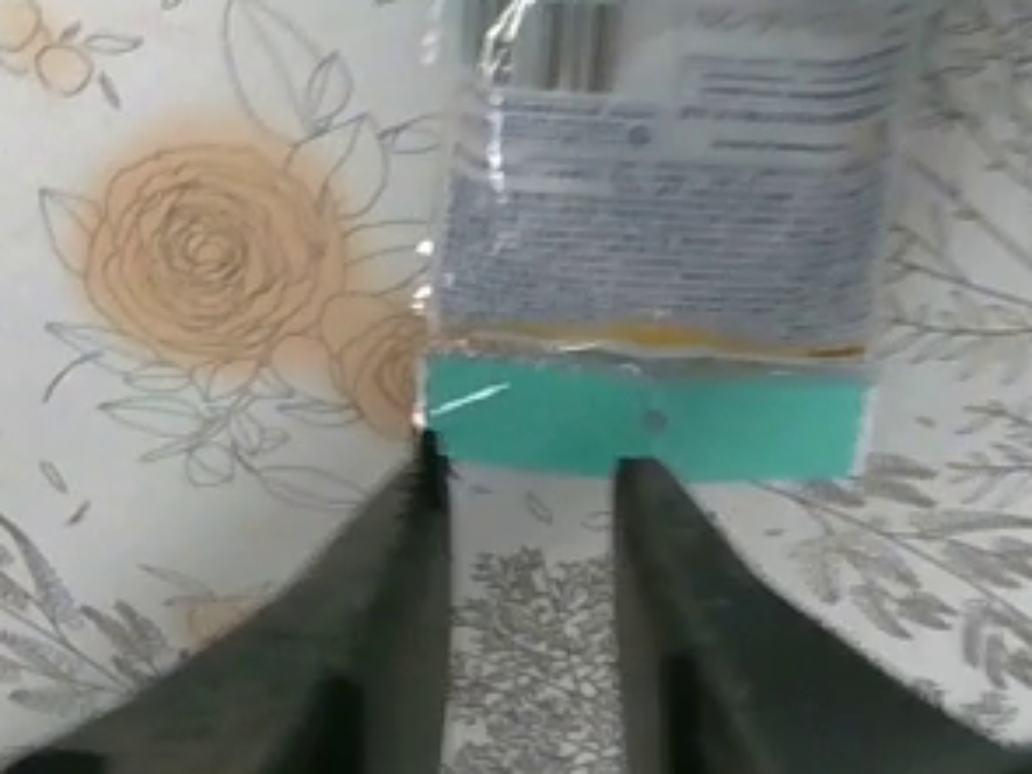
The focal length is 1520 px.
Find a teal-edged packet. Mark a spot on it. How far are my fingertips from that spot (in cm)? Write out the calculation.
Where the fingertips would meet: pixel (531, 487), depth ≈ 14.9 cm
Teal-edged packet: pixel (529, 415), depth ≈ 26.1 cm
Forward = object depth − fingertip depth = 26.1 − 14.9 = 11.2 cm
Right of the fingertips ≈ -0.1 cm
Down from the fingertips ≈ 0.1 cm
Straight-line distance = √(forward² + right² + down²) = √(11.2² + (-0.1)² + 0.1²) = 11.2 cm
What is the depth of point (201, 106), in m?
0.234
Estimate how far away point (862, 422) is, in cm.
26.6
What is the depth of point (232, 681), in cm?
9.1
